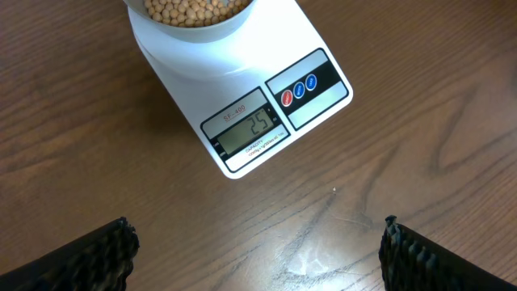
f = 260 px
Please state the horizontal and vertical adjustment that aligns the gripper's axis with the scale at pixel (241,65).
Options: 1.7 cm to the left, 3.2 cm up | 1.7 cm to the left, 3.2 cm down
1.7 cm to the left, 3.2 cm up
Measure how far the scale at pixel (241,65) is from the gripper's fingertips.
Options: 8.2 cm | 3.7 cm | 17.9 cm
17.9 cm
